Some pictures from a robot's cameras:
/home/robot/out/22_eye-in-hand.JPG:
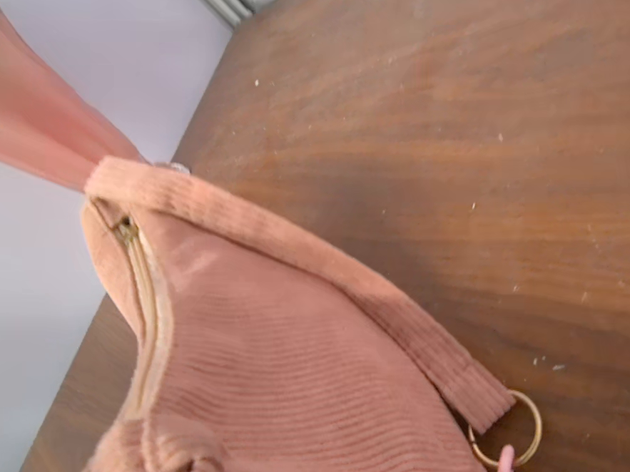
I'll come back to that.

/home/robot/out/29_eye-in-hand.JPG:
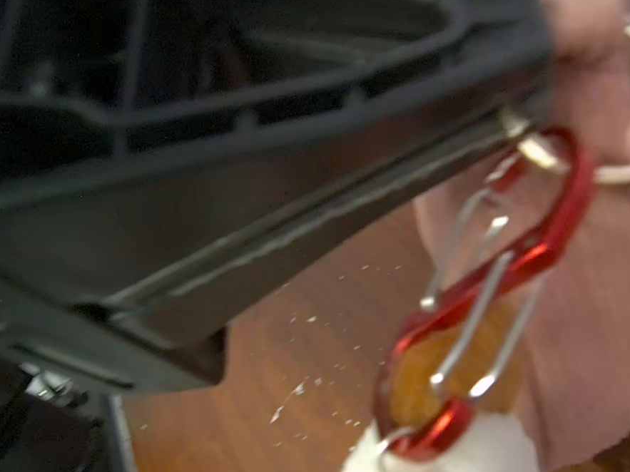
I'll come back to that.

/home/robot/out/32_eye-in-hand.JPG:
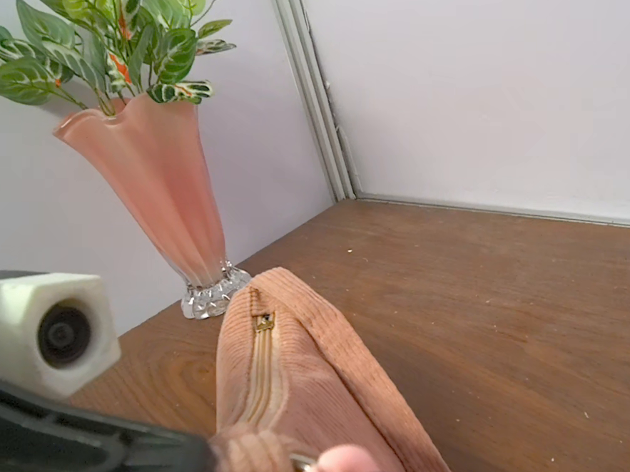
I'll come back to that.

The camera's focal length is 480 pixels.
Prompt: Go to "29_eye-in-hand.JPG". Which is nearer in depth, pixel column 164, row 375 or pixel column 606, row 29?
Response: That would be pixel column 606, row 29.

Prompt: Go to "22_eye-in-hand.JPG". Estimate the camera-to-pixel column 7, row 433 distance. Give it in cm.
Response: That's 65.0 centimetres.

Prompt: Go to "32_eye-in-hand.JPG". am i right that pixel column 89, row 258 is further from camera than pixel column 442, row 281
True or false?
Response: True.

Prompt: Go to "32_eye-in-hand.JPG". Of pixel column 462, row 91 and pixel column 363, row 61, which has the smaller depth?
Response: It's pixel column 462, row 91.

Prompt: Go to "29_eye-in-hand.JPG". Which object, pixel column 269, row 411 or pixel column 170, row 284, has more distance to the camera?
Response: Pixel column 269, row 411, by depth.

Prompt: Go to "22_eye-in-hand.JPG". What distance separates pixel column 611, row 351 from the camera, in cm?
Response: Close to 17.7 centimetres.

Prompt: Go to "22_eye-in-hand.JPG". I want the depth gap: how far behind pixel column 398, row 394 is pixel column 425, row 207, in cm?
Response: Around 12.4 centimetres deeper.

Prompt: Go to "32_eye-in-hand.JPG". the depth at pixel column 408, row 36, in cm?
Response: Looks like 64.9 centimetres.

